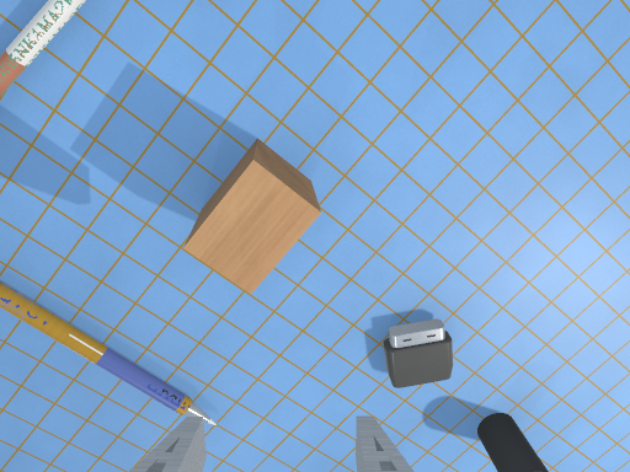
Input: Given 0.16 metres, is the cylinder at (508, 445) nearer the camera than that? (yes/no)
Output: No
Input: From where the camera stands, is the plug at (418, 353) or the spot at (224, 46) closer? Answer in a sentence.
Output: Of the two, the plug at (418, 353) and the spot at (224, 46), the one nearest the camera is the spot at (224, 46).
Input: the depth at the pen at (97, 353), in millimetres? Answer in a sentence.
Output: The distance between the lens and the pen at (97, 353) is 190 millimetres.
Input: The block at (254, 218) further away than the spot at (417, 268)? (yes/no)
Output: No
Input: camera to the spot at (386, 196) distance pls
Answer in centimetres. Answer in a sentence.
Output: The camera sees the spot at (386, 196) at a depth of 18.4 centimetres.
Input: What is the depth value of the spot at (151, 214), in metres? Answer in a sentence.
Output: The spot at (151, 214) lies at roughly 0.179 metres from the camera.
